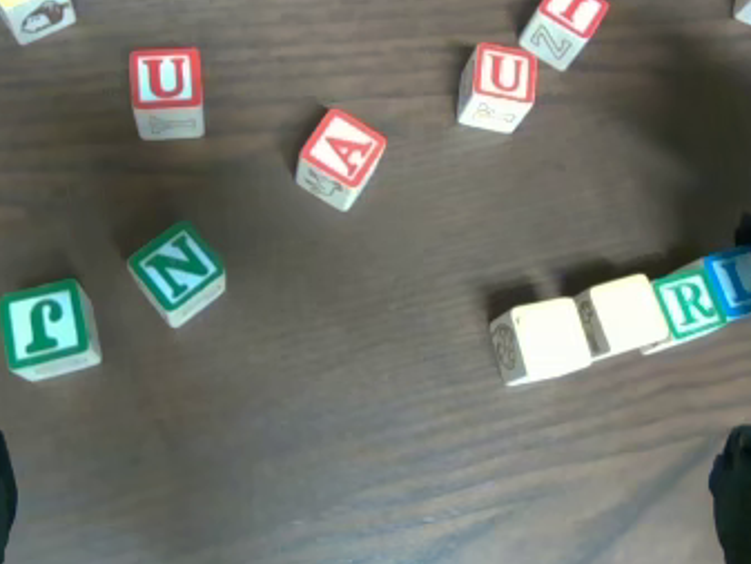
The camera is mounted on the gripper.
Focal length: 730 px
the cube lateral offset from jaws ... 0.6 centimetres left
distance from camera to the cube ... 31.5 centimetres
